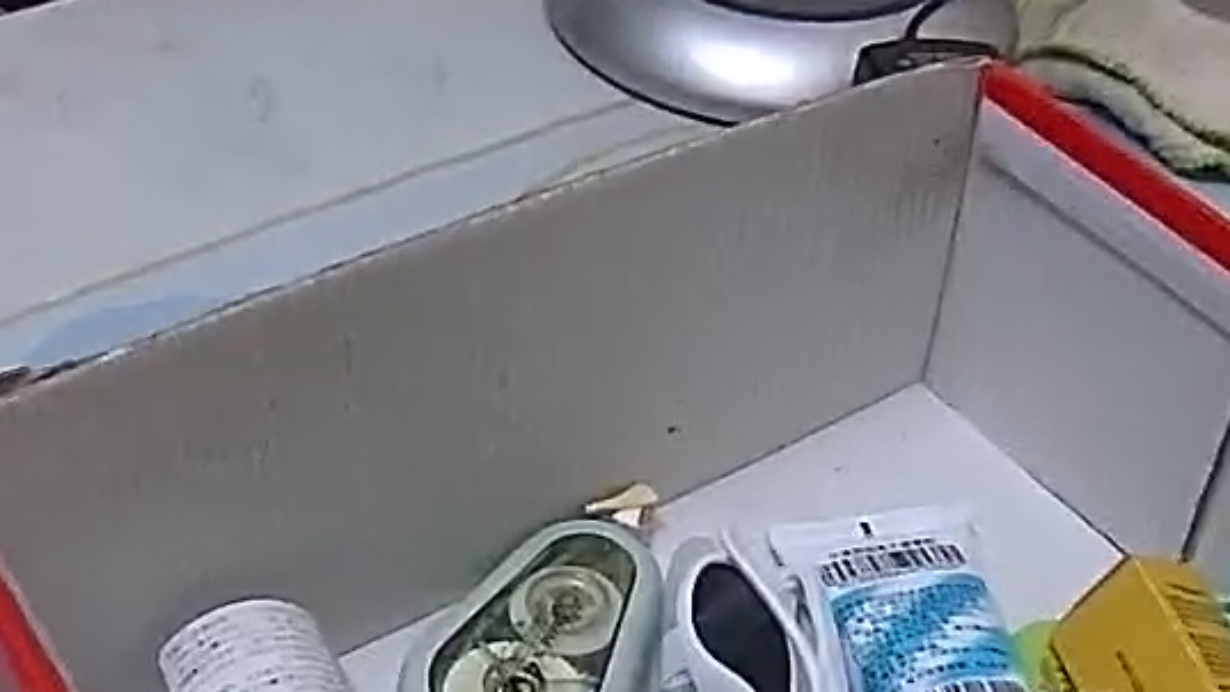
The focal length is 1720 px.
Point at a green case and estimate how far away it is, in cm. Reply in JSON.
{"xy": [539, 635], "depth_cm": 39.2}
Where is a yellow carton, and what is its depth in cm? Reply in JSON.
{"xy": [1189, 667], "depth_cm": 36.6}
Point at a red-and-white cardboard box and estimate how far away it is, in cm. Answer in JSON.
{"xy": [420, 370], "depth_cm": 37.5}
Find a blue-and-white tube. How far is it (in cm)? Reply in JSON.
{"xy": [917, 661], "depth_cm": 38.7}
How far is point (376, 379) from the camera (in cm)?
36.7
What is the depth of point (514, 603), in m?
0.402
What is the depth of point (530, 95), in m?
0.620
